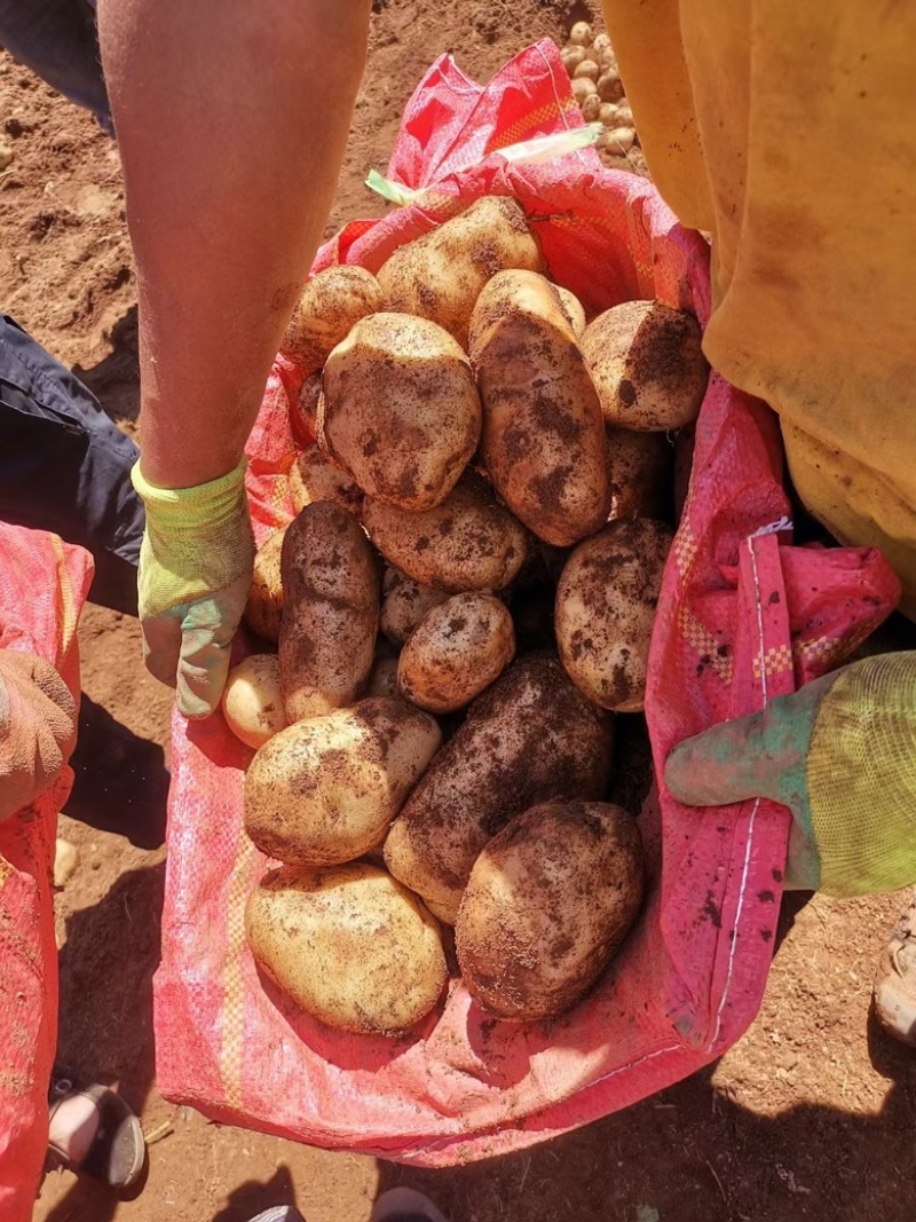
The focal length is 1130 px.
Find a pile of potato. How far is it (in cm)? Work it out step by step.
Pixel: (456, 631)
Edge pixels: (407, 1027), (511, 203)
Span in pixels = sqrt((511 - 407)^2 + (1027 - 203)^2) = 831 px
Physical span ≈ 43.8 cm
Depth = focal length * physical span / span in pixels = 1130 * 43.8 / 831 = 59.6 cm
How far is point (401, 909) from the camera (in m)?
0.592
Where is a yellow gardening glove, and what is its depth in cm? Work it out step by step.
Pixel: (194, 584)
Edge pixels: (188, 716), (198, 485)
Span in pixels = sqrt((198 - 188)^2 + (716 - 485)^2) = 231 px
Physical span ≈ 13.2 cm
Depth = focal length * physical span / span in pixels = 1130 * 13.2 / 231 = 64.6 cm
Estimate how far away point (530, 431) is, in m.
0.583
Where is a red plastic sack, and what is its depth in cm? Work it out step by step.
Pixel: (694, 683)
Edge pixels: (428, 1163), (652, 187)
Span in pixels = sqrt((652 - 428)^2 + (1163 - 187)^2) = 1001 px
Physical span ≈ 48.5 cm
Depth = focal length * physical span / span in pixels = 1130 * 48.5 / 1001 = 54.8 cm
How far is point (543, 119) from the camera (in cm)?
75.0
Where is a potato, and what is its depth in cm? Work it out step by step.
Pixel: (538, 411)
Edge pixels: (507, 272), (568, 545)
Span in pixels = sqrt((568 - 507)^2 + (545 - 272)^2) = 280 px
Physical span ≈ 14.7 cm
Depth = focal length * physical span / span in pixels = 1130 * 14.7 / 280 = 59.3 cm
